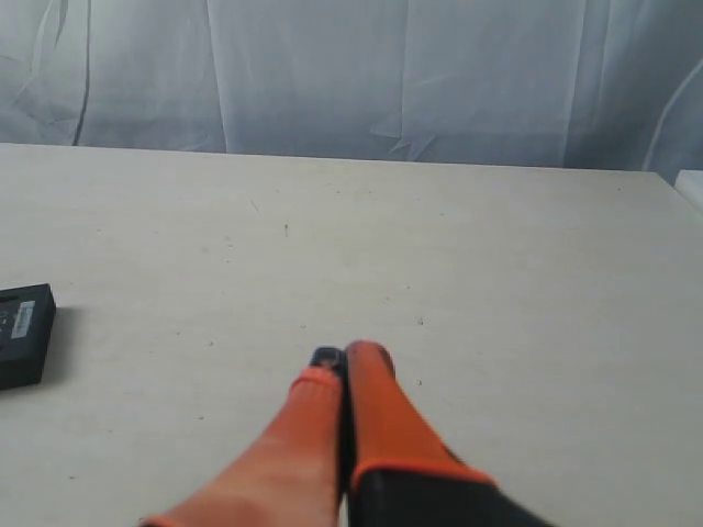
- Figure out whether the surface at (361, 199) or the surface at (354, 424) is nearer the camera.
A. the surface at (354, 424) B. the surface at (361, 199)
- A
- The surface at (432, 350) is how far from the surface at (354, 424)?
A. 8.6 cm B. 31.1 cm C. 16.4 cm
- B
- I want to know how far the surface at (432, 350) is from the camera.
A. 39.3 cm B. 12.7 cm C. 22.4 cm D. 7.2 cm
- A
